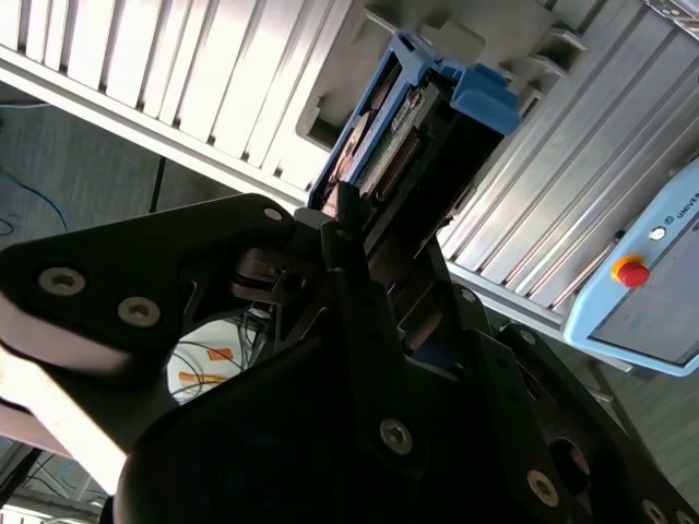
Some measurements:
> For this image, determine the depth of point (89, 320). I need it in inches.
Around 2.6 inches.
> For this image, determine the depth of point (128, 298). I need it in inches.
Around 2.9 inches.
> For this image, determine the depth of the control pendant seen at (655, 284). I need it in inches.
Around 20.1 inches.
